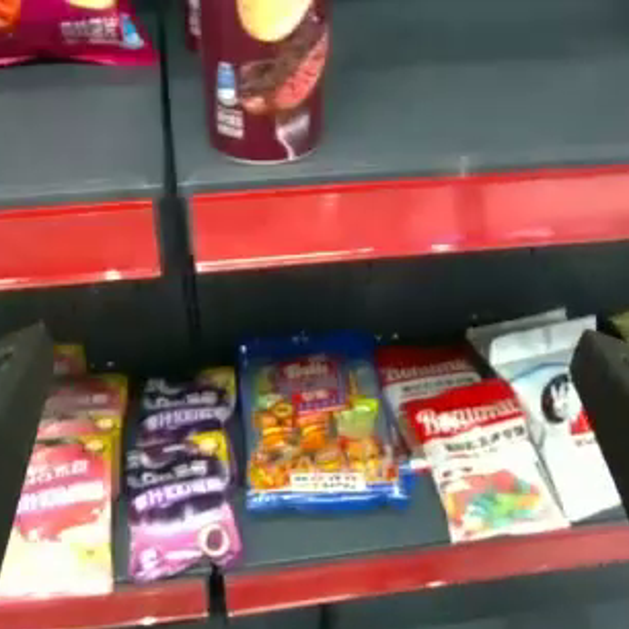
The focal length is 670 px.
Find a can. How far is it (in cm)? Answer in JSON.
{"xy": [264, 38], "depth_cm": 31.3}
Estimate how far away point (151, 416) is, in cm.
75.0
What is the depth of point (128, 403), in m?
0.772
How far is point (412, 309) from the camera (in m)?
0.825
